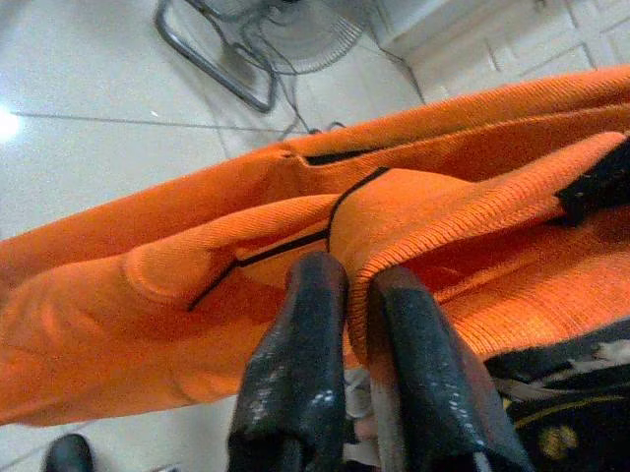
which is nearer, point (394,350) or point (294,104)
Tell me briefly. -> Point (394,350).
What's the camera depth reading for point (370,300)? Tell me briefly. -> Point (370,300) sits about 8.4 cm away.
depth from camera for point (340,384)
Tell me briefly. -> Approximately 6.1 cm.
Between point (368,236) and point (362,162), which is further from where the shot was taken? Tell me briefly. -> Point (362,162) is further.
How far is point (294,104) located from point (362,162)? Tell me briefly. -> That's roughly 117.4 cm.
